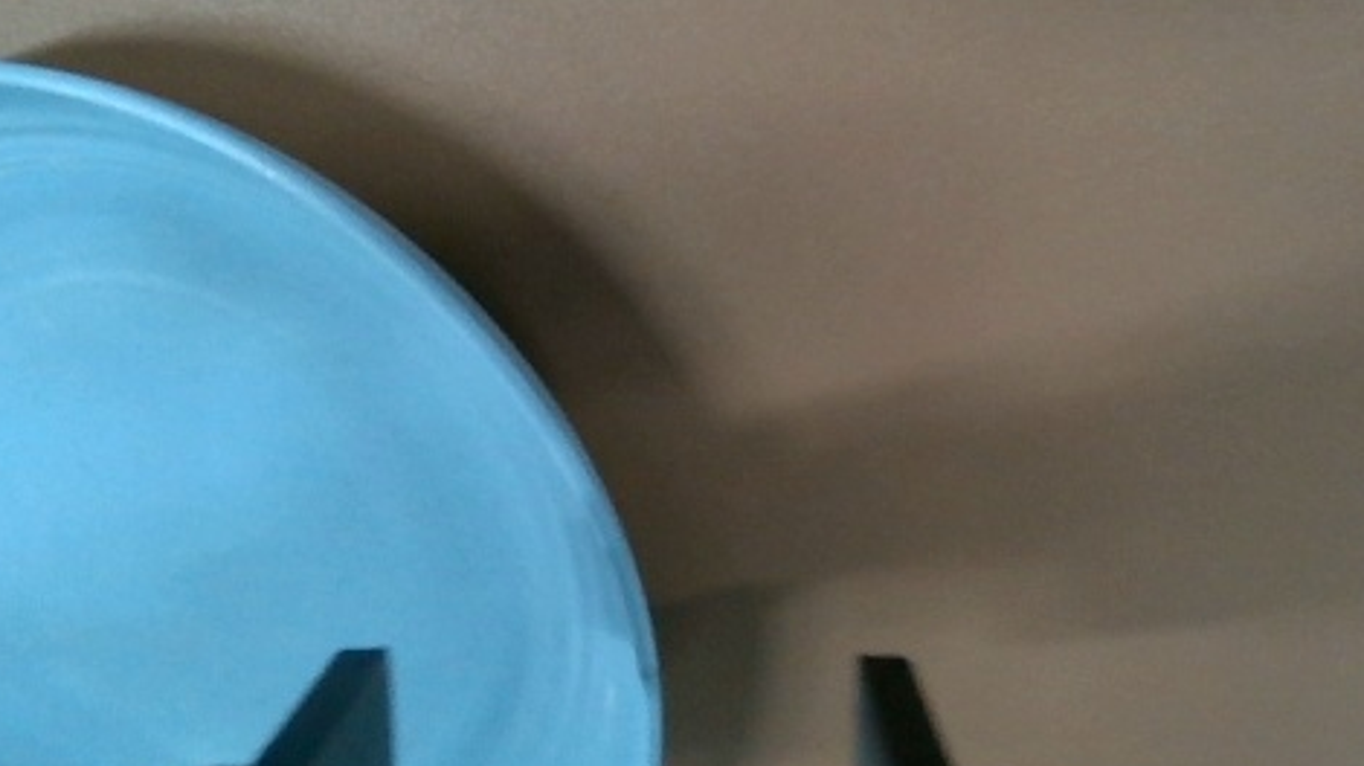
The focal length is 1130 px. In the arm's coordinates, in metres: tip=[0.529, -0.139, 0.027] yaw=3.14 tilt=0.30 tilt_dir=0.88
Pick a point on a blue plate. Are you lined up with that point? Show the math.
Blue plate: pixel (137, 430)
Going straight down, the gripper lands at: (639, 679)
Error right in the picture ~ -0.091 m
Error up in the picture ~ 0.027 m
Picture right, in the arm's axes = (cos(yaw), sin(yaw)) = (cos(3.14), sin(3.14)) = (-1.000, 0.002)
Picture up, in the arm's axes = (-sin(yaw), cos(yaw)) = (-0.002, -1.000)
Move = error right * picture right + error up * picture up = -0.091 * (-1.000, 0.002) + 0.027 * (-0.002, -1.000) = (0.091, -0.027) m
New position = tip + move = (0.529, -0.139) + (0.091, -0.027) = (0.620, -0.166) m
Length of the move = sqrt(0.091**2 + (-0.027)**2) = 0.095 m
Lined up (within 0.02 m)? 0.095 >= 0.02, so no
